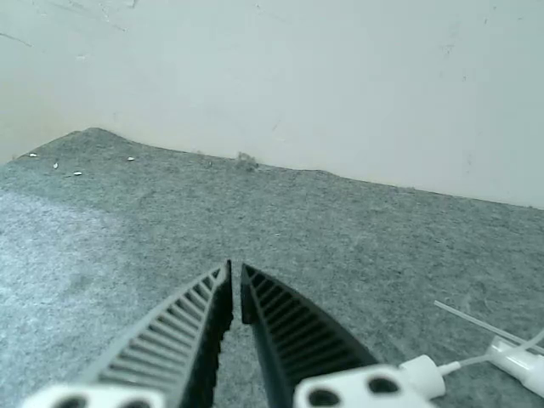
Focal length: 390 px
Input: I'm checking: pixel column 467, row 65 further than 90 cm from the camera?
Output: no
Input: distance camera pixel column 344, row 306
(in cm)
Output: 35.3 cm from the camera.
Input: What is the true 3D distance from pixel column 486, row 380 to pixel column 121, row 236 (cm)?
Output: That's roughly 35.6 cm.
Input: Pixel column 138, row 169 vs pixel column 18, row 94, which is nearer the lens?
Output: Pixel column 138, row 169 sits closer.
Input: Okay, pixel column 121, row 236 versus pixel column 486, row 380: which one's closer to the camera?
Output: The closer one is pixel column 486, row 380.
